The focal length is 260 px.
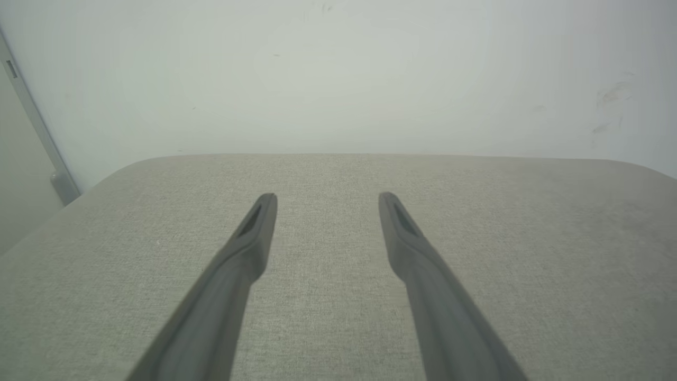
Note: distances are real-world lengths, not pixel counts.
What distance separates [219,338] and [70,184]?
990mm

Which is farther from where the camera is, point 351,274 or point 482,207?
point 482,207

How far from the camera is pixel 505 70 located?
591 millimetres

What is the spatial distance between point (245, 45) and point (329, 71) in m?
0.19

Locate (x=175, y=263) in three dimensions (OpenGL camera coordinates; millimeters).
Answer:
(-161, -83, -255)

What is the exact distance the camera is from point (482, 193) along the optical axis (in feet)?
1.20

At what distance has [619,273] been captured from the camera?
24.8 cm

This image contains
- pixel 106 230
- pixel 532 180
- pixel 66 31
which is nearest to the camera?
pixel 106 230

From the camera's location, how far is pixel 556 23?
54.4 cm

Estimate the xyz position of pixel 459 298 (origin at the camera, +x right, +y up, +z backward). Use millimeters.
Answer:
(29, -28, -61)

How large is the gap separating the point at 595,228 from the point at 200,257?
0.46m

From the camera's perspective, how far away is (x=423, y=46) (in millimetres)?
564

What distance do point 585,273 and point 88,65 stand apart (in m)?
0.96

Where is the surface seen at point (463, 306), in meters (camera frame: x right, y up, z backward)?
(0.030, -0.029, -0.059)

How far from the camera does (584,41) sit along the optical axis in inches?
22.08

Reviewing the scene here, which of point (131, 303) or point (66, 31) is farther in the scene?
point (66, 31)

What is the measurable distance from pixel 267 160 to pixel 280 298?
0.956 ft

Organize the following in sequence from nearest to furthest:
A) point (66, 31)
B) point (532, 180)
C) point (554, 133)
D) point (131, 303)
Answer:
point (131, 303), point (532, 180), point (66, 31), point (554, 133)

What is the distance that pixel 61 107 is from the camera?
61.7 cm

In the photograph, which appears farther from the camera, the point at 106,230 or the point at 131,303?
the point at 106,230

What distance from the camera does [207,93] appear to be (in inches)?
23.91

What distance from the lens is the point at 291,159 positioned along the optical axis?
18.61 inches

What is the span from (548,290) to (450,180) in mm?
199
